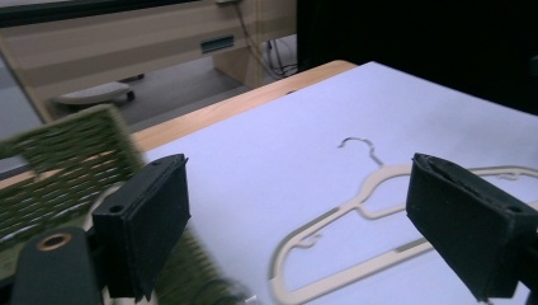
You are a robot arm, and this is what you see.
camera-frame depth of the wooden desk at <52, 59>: 1122 millimetres
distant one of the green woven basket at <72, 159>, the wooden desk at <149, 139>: The wooden desk
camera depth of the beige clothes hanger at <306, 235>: 307 millimetres
